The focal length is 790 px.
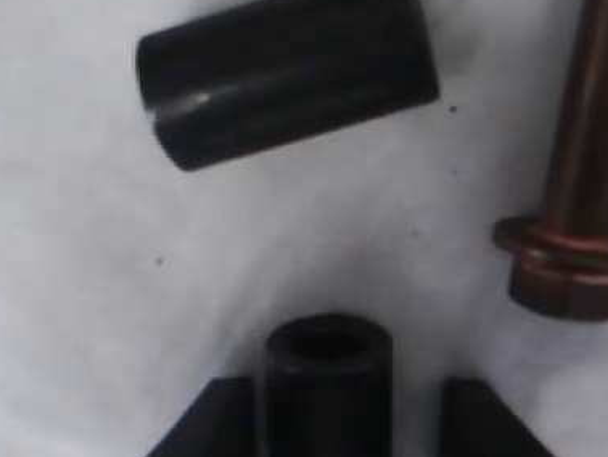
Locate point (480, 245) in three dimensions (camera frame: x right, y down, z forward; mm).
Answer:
(25, 2, 111)

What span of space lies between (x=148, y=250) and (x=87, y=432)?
3.4 centimetres

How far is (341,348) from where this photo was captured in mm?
113

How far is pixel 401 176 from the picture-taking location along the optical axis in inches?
4.32

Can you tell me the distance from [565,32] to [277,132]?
0.04 m

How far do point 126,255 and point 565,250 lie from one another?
0.205 ft

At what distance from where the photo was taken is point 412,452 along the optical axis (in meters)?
0.11

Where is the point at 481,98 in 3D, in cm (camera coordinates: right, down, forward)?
(2.4, -1.7, 10.5)

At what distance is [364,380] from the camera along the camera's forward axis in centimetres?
10.3

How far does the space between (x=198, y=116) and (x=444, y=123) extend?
34mm

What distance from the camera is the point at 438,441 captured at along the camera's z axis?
94mm

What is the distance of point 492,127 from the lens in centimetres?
10.6

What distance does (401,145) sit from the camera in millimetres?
108

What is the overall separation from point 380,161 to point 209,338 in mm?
38

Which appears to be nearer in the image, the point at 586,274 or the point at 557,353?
the point at 586,274

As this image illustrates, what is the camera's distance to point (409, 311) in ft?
0.38

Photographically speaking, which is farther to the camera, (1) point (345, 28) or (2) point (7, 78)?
(2) point (7, 78)

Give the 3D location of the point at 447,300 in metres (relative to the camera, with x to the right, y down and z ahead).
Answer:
(0.021, 0.010, 0.115)

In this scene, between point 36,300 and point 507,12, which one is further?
point 36,300

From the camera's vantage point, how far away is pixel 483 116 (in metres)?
0.10

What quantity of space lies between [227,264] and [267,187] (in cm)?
1.4
